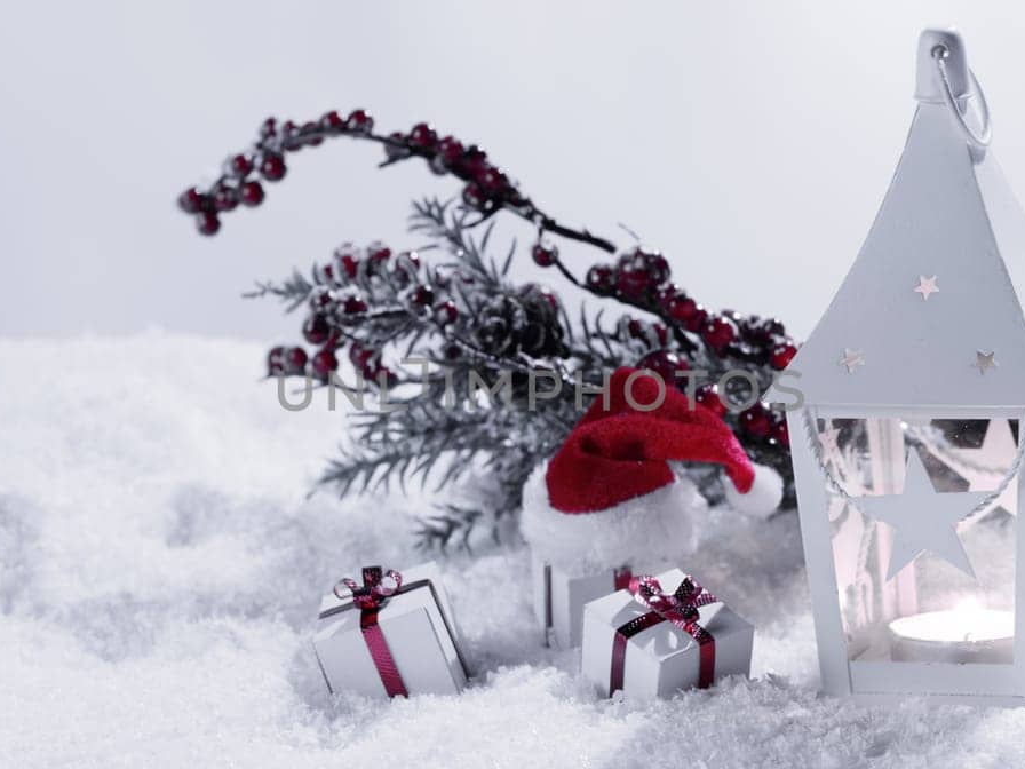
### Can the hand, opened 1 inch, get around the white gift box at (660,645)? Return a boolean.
False

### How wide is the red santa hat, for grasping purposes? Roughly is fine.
3 inches

